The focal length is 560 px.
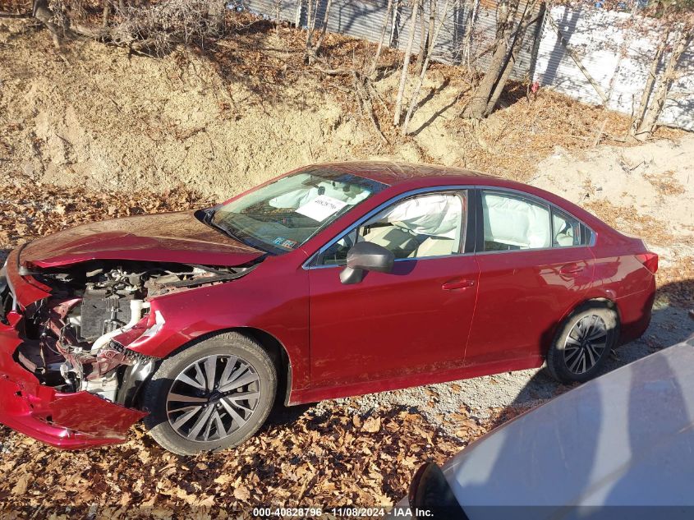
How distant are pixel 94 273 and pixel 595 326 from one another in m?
3.87

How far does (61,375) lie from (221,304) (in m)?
0.99

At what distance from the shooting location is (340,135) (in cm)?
1195

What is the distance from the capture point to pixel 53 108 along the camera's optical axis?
9.33 meters

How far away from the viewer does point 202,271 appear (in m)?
3.38

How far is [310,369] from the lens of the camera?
11.3 ft

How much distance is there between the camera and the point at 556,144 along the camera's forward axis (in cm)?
1340

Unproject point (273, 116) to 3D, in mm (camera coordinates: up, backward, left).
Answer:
(2962, -11461, 1523)

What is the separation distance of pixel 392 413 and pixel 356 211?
149cm

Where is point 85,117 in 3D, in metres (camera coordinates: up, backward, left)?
(2.44, -9.55, 4.50)

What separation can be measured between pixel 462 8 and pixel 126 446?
13731 millimetres

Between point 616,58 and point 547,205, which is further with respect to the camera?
point 616,58

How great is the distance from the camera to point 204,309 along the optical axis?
3049 millimetres

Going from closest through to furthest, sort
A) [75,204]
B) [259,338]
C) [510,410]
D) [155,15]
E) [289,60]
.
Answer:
1. [259,338]
2. [510,410]
3. [75,204]
4. [155,15]
5. [289,60]

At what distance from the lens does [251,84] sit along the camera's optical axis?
11.6 meters

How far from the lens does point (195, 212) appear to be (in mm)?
4500

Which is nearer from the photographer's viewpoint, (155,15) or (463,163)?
(155,15)

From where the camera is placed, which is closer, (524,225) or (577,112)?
(524,225)

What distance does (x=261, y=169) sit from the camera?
35.6 feet

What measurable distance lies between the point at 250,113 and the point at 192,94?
1175mm

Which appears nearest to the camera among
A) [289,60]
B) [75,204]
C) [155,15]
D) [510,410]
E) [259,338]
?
[259,338]

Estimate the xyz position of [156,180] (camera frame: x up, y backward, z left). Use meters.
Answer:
(1.39, -9.70, 3.32)

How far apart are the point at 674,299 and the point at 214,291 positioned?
6.58 m
